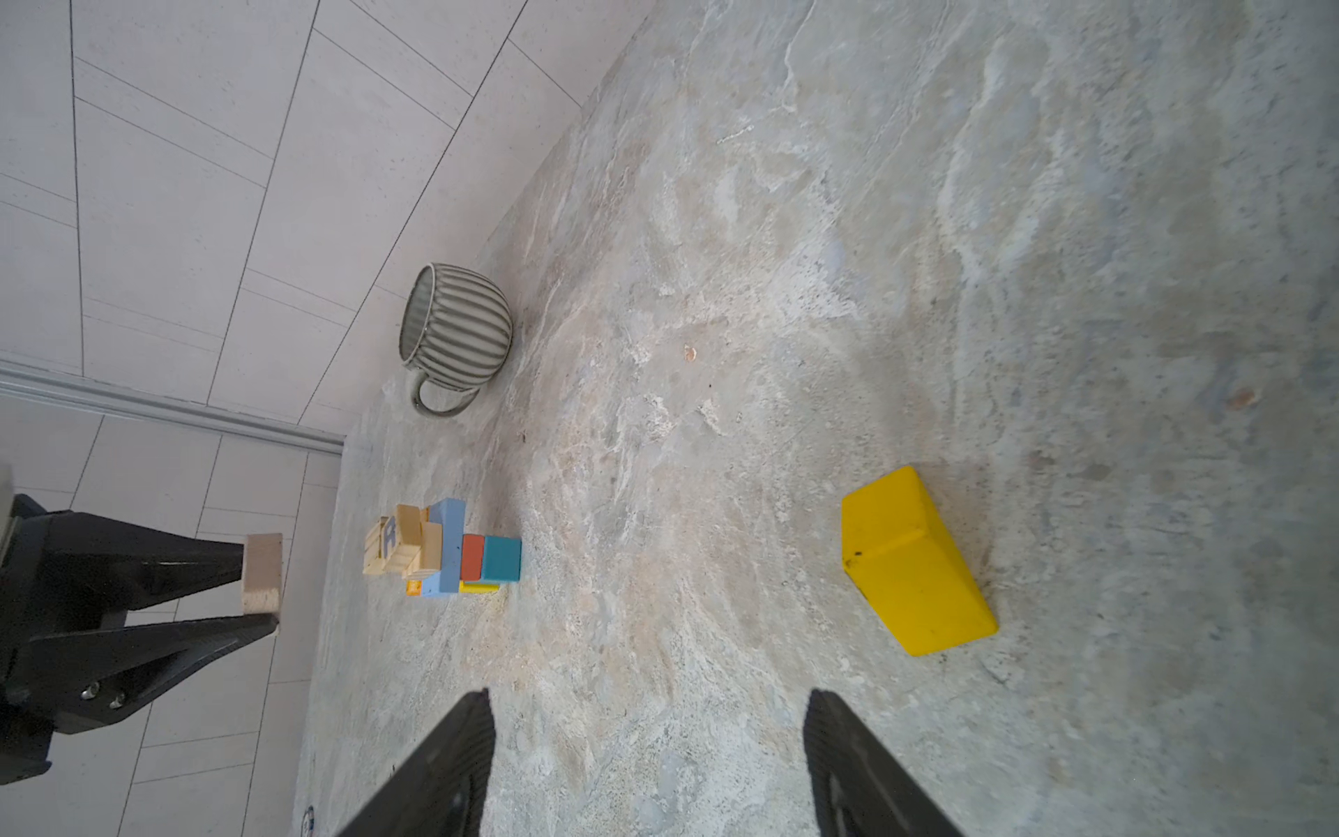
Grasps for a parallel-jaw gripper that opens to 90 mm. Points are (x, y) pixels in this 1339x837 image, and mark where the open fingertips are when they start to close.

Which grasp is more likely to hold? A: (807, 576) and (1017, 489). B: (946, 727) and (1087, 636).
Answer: A

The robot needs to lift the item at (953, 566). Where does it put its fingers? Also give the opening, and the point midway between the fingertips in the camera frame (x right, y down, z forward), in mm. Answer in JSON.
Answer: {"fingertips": [[839, 582], [985, 522]], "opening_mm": 52, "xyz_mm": [92, 34, 165]}

